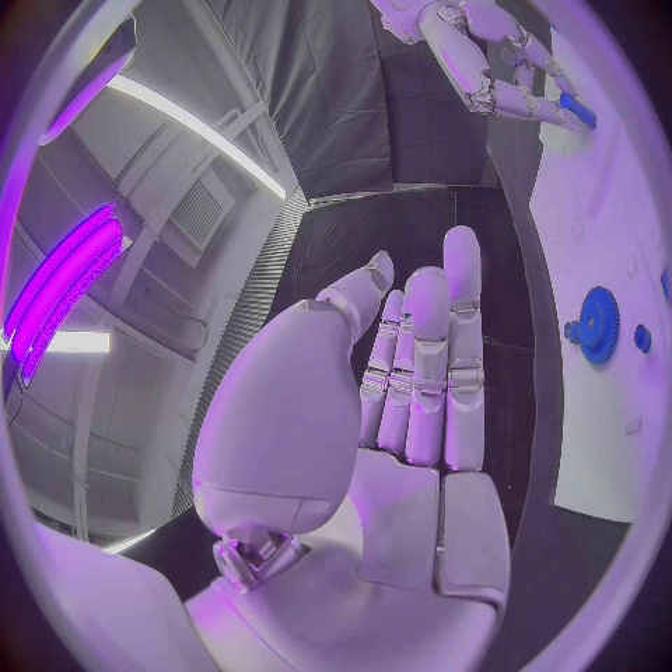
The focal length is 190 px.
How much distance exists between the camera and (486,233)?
2.439 feet

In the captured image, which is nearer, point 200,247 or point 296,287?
point 296,287

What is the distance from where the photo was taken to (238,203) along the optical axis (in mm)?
1571

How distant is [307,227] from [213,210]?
96.9 centimetres

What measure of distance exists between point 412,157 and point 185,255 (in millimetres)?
1773

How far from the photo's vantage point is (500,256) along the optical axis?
0.682 meters

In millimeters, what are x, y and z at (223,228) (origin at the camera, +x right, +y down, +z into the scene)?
(-1061, -803, 1459)

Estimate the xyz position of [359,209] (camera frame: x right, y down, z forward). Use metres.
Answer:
(0.132, -0.650, 1.096)

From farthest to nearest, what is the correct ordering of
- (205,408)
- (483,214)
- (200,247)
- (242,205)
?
(242,205) > (200,247) > (205,408) > (483,214)

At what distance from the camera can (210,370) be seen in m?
1.120

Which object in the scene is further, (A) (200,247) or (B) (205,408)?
(A) (200,247)

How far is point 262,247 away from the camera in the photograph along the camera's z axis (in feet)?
4.490

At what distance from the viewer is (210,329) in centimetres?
130.4

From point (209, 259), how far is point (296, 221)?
0.818m

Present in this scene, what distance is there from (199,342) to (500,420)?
1.835m

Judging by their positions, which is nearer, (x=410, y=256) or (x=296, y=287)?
(x=410, y=256)

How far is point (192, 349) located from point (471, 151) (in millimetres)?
2161

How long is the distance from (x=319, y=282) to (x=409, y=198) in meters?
0.690

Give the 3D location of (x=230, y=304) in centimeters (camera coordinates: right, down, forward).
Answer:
(-86.1, -21.1, 136.5)

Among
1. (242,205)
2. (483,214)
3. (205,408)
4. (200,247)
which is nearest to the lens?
(483,214)

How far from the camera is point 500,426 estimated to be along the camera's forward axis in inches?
19.94

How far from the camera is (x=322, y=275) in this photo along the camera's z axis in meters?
1.003

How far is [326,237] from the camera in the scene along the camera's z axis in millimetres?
1099
